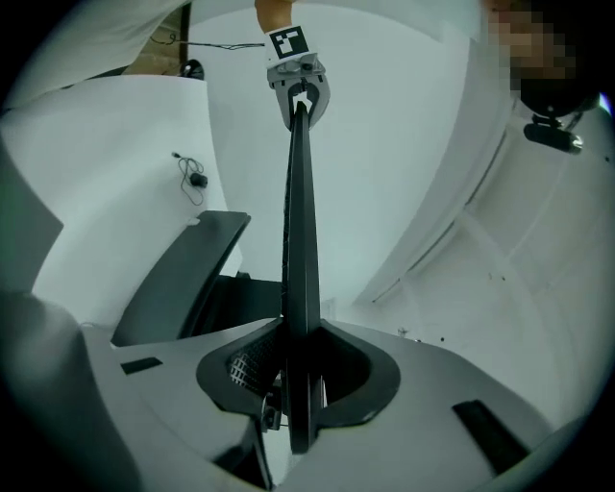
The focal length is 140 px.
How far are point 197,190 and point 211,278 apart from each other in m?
0.440

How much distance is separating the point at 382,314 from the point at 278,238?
297.3 cm

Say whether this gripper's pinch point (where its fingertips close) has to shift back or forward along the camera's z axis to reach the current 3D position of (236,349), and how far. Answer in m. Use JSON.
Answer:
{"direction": "back", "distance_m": 0.048}

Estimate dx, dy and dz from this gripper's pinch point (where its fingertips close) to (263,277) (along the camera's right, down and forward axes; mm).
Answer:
(-746, 501, 2403)

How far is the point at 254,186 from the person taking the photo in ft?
4.395

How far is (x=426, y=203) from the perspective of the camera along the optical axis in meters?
1.401

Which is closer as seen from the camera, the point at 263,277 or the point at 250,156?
the point at 250,156

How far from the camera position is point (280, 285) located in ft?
1.659

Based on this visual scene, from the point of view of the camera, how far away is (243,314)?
0.431m

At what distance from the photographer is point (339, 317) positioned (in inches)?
116.37

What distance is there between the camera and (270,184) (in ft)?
4.360

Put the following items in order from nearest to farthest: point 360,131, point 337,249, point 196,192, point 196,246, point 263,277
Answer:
point 196,246 → point 196,192 → point 360,131 → point 337,249 → point 263,277

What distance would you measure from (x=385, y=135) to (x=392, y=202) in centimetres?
69.4

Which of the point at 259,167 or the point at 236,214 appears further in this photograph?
the point at 259,167

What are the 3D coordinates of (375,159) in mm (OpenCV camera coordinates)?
(609, -768, 1097)

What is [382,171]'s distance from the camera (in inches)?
46.05

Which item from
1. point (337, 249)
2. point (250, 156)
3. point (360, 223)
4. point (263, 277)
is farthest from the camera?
point (263, 277)

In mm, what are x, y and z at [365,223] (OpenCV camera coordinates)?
(698, -268, 1621)

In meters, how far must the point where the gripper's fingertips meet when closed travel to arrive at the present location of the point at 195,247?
0.506

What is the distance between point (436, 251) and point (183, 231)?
10.223 ft

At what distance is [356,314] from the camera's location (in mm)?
3019

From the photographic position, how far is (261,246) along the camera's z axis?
6.430 ft

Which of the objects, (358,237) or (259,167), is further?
(358,237)

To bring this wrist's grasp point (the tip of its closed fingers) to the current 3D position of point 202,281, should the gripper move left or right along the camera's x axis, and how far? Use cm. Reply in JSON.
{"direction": "left", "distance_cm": 28.4}

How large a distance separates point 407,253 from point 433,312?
3.701 feet

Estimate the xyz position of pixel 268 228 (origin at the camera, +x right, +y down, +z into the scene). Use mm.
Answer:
(-454, -219, 1727)

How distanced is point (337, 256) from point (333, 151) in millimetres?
1380
